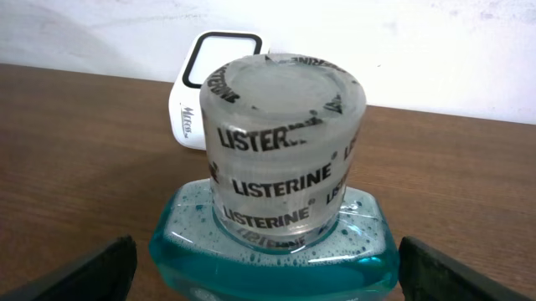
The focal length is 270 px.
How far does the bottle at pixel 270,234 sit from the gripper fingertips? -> ~0.036 meters
